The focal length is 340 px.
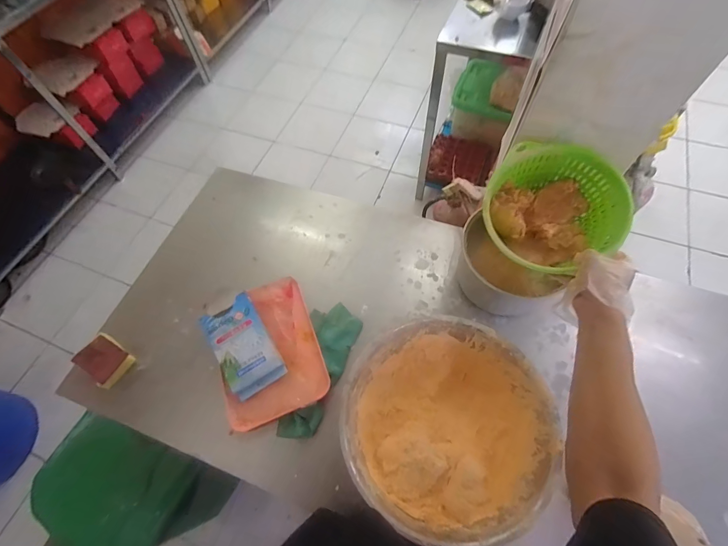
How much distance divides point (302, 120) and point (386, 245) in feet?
5.292

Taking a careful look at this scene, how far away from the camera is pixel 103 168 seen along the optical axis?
186.1cm

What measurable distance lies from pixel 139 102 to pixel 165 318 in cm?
200.2

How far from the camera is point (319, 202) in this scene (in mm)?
919

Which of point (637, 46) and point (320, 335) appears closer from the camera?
point (637, 46)

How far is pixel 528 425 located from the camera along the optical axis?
2.098 ft

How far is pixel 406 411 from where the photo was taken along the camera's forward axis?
0.671m

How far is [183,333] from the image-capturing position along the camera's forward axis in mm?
780

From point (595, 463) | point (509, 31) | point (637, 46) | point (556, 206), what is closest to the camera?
point (595, 463)

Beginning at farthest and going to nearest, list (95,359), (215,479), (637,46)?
(215,479) > (95,359) > (637,46)

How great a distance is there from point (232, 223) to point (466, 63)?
1442mm

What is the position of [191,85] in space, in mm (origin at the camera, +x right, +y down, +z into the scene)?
(-1165, -1258, 2318)

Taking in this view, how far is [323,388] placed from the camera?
2.251ft

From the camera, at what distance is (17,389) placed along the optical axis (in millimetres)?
1496

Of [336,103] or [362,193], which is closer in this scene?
[362,193]

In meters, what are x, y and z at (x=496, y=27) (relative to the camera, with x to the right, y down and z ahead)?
(0.486, -0.900, 1.285)

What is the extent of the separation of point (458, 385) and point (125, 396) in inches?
27.39

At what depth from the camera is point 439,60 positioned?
1247 mm

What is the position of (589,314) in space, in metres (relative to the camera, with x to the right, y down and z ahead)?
(0.310, 0.057, 0.473)

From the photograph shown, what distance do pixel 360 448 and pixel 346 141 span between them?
1.900m

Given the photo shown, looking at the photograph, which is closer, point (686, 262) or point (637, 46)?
point (637, 46)

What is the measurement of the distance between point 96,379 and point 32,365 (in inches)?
50.18

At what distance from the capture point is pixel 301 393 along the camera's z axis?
2.225 ft
